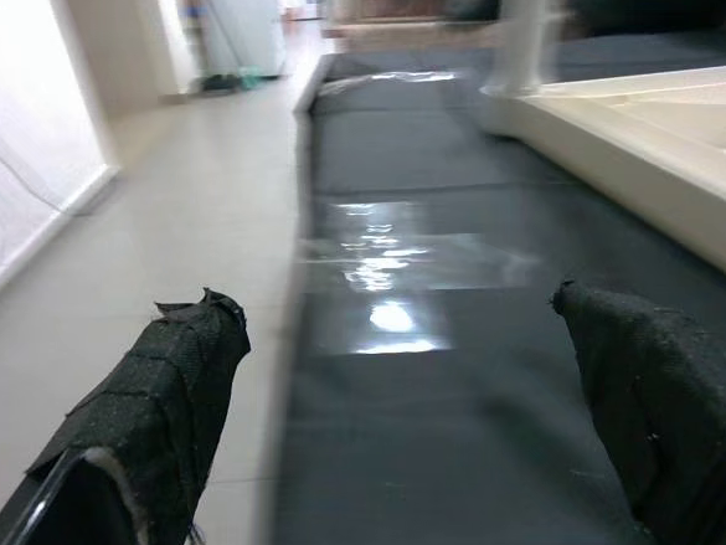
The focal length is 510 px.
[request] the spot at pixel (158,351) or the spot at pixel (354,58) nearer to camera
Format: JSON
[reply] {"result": "spot at pixel (158,351)"}
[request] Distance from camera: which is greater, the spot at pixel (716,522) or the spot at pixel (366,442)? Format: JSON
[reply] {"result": "spot at pixel (366,442)"}
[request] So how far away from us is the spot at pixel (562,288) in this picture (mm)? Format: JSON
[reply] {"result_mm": 107}
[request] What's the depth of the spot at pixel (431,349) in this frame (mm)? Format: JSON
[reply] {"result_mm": 242}
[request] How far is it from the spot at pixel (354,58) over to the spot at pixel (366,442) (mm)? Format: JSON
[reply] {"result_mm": 832}
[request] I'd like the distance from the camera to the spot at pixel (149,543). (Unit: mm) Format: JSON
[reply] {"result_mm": 69}
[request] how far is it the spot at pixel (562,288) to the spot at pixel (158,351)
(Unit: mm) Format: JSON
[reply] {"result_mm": 80}
